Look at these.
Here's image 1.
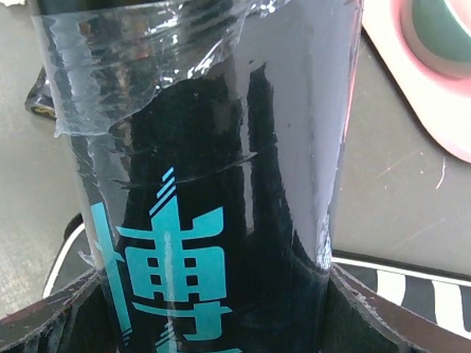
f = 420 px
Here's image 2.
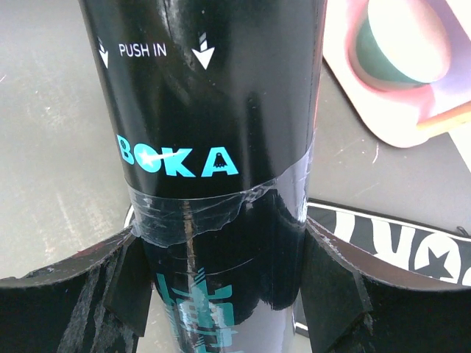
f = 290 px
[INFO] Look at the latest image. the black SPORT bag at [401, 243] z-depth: 40.8 cm
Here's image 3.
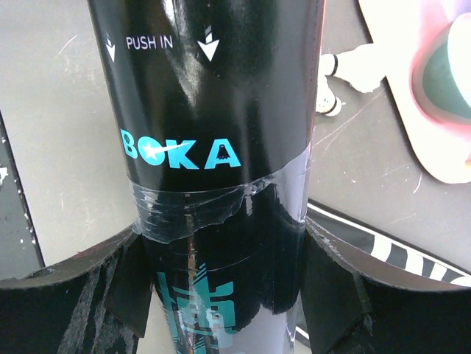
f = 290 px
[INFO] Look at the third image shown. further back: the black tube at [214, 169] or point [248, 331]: Point [248, 331]
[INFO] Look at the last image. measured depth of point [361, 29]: 45.0 cm
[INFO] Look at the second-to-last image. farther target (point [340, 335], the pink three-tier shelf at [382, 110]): The pink three-tier shelf at [382, 110]
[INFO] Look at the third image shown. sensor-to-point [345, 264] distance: 8.6 cm
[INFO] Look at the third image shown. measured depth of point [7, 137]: 25.8 cm
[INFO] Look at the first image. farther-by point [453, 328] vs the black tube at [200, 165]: 28.2 cm
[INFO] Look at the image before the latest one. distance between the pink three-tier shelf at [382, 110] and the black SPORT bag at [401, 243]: 20.6 cm
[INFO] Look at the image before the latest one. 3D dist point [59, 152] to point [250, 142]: 29.6 cm
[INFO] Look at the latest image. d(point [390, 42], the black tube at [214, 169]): 47.9 cm
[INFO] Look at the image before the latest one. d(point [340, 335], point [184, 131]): 7.5 cm
